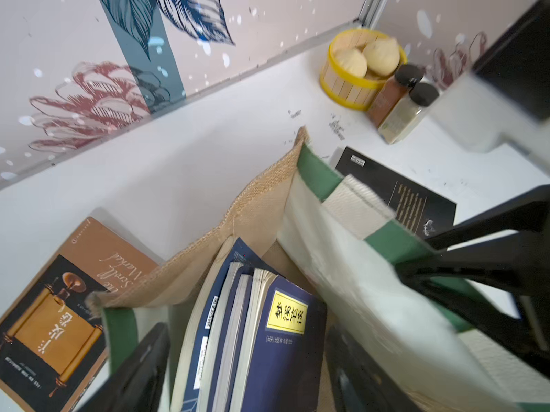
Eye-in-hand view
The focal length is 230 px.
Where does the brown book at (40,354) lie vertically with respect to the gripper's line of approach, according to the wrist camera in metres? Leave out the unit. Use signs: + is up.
-0.213
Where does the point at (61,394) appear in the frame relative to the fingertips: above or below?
below
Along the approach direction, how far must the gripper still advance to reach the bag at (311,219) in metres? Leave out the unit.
0.120
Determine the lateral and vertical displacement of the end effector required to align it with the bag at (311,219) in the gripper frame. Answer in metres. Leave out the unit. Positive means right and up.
+0.059, -0.022
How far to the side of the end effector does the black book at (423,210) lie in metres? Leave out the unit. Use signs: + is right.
+0.303
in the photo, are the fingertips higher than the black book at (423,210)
no
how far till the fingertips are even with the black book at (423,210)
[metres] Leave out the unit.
0.284
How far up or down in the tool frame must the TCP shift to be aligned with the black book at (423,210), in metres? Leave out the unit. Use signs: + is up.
-0.105
